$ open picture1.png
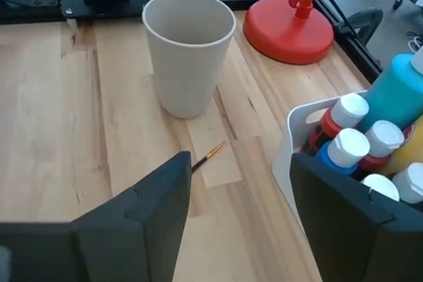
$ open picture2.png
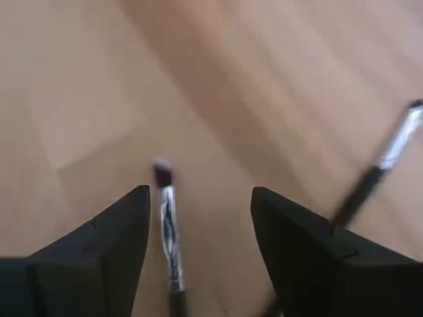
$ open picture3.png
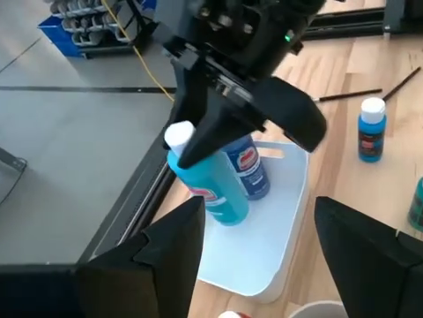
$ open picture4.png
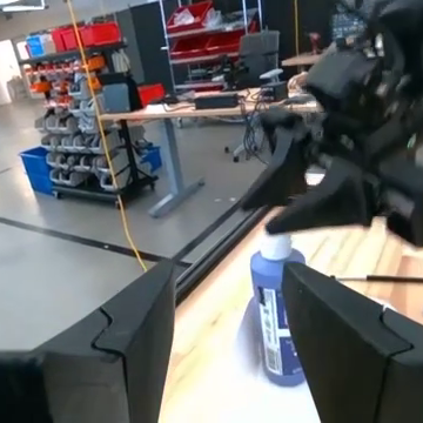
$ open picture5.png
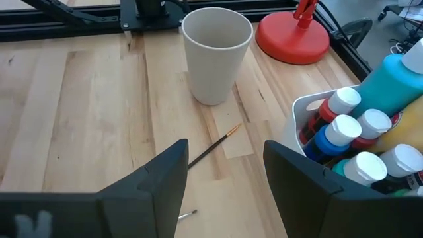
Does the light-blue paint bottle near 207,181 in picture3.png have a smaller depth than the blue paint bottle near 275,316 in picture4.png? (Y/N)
Y
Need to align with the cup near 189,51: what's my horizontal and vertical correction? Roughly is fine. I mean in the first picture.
37mm to the left, then 31mm up
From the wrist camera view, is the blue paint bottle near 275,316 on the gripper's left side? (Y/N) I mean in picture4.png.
N
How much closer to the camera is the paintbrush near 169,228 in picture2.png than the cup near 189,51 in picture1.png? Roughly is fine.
127mm
